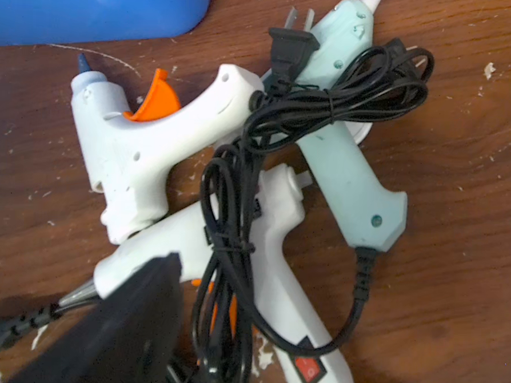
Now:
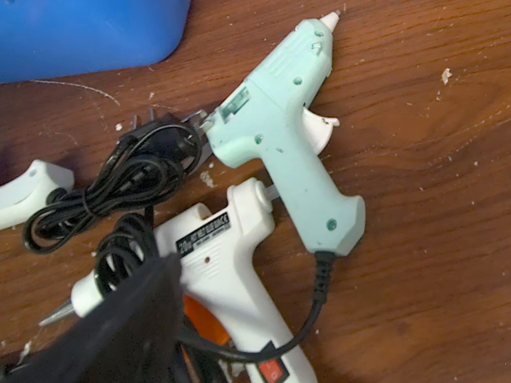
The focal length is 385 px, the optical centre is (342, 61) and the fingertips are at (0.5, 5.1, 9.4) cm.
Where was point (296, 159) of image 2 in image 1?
[338, 149]
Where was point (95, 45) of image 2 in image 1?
[121, 14]
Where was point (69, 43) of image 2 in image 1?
[94, 10]
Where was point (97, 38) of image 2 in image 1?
[123, 7]
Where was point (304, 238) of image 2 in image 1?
[345, 232]
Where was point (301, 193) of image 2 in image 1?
[343, 185]
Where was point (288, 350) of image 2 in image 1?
[329, 351]
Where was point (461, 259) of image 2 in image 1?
[502, 265]
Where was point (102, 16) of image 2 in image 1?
out of view
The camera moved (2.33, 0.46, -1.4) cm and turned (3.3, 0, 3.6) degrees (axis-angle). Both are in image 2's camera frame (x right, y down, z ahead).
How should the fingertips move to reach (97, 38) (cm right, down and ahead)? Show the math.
Same point in image 1: (123, 7)
Lens distortion: small
Without the rotation = (123, 7) rotated by (-3.3, 0, -3.6) degrees = (122, 43)
Parallax in x = 122 - 97 = 25 px
Pixels from centre = 122 - 342 = -220 px
Depth = (focal length · move right - pixels from centre · move ahead) / parallax = (385 · 2.33 - (-220) · (-1.4)) / 25 = (897.05 - 308) / 25 = 589.05 / 25 = 23.6 cm
Right of the camera = (x - centre x) · depth / focal length = (97 - 342) · 23.6 / 385 = -15.0 cm
Down from the camera = (y - centre y) · depth / focal length = (38 - 61) · 23.6 / 385 = -1.4 cm
Offset = (right, down, depth) - fingertips = (-15.0, -1.4, 23.6) - (0.5, 5.1, 9.4) = (-15.5, -6.5, 14.2) cm
Would the fingertips close on that exact spot? no
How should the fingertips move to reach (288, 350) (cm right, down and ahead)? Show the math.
Same point in image 1: (329, 351)
Lens distortion: small
Without the rotation = (329, 351) rotated by (-3.3, 0, -3.6) degrees = (348, 388)
Parallax in x = 348 - 288 = 60 px
Pixels from centre = 348 - 342 = 6 px
Depth = (focal length · move right - pixels from centre · move ahead) / parallax = (385 · 2.33 - 6 · (-1.4)) / 60 = (897.05 - (-8.4)) / 60 = 905.45 / 60 = 15.1 cm
Right of the camera ≈ -2.1 cm
Down from the camera ≈ 10.6 cm
Offset = (right, down, depth) - fingertips = (-2.1, 10.6, 15.1) - (0.5, 5.1, 9.4) = (-2.6, 5.5, 5.7) cm
Would the fingertips close on that exact spot? no
